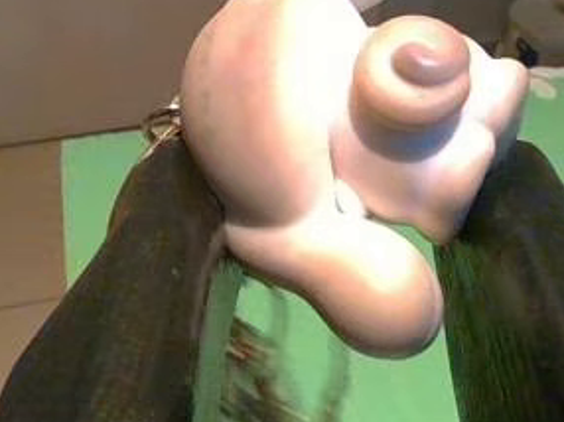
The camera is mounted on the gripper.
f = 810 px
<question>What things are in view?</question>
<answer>A pale pink figurine with a metal ring, two dark gripper fingers, a green surface, and a blurry metallic item below.</answer>
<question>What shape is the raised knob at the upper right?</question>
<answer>Round, with a swirled tip</answer>
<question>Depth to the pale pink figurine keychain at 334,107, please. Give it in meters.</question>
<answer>~0.078 meters</answer>
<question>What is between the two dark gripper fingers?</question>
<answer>It is a pale pink, rounded figurine with a metal ring attached.</answer>
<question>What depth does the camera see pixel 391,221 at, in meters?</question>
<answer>~0.079 meters</answer>
